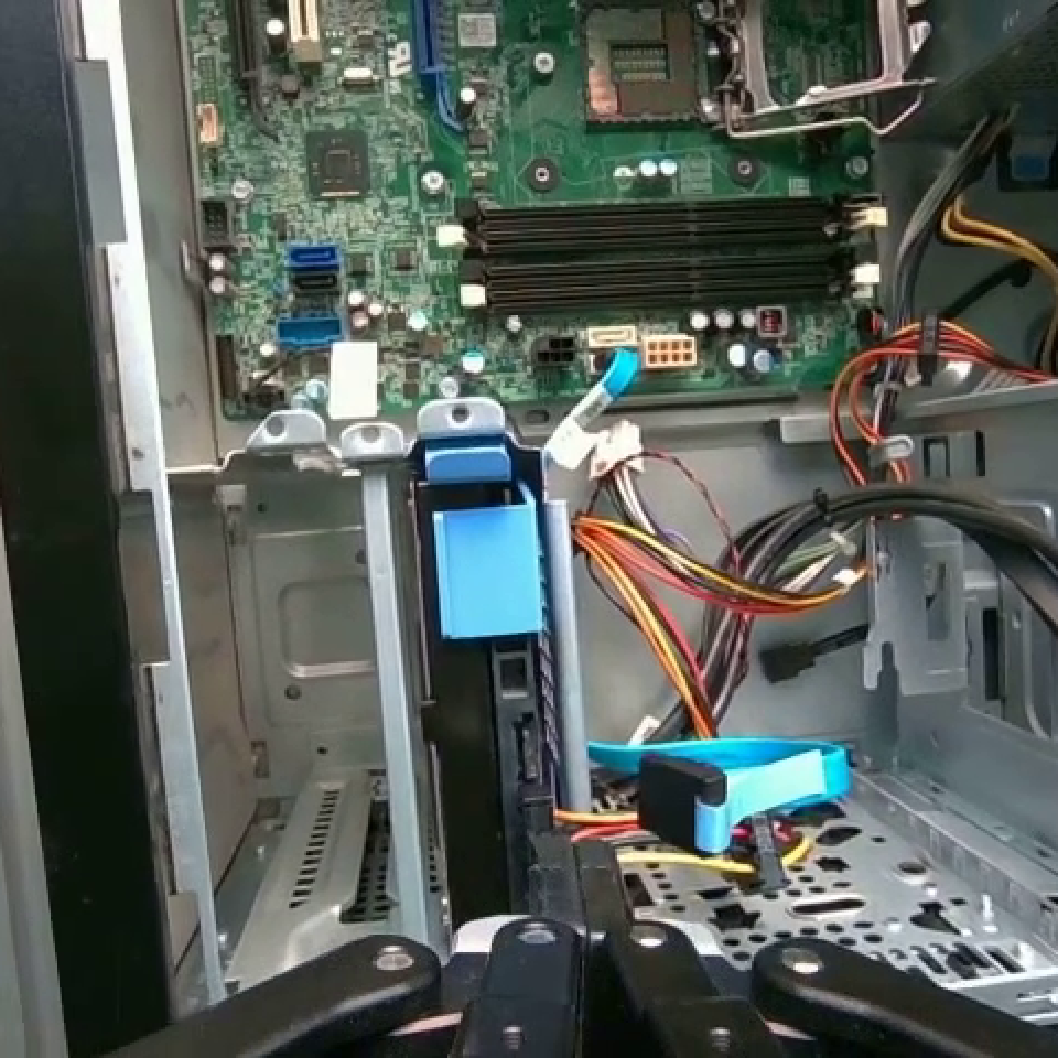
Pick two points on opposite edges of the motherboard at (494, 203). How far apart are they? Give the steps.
Physical size ≈ 23.8 cm
Edge pixels: (200, 209), (866, 196)
Size in pixels = sqrt((866 - 200)^2 + (209 - 196)^2) = 666 px
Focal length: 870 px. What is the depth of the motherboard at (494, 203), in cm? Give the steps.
Distance from the camera = focal length * physical size / size in pixels = 870 * 23.8 / 666 = 31.1 cm
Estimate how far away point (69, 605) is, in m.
0.153
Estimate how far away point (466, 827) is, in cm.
18.5
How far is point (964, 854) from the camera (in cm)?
24.9
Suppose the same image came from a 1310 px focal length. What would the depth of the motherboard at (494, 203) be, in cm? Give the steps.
Distance from the camera = focal length * physical size / size in pixels = 1310 * 23.8 / 666 = 46.8 cm
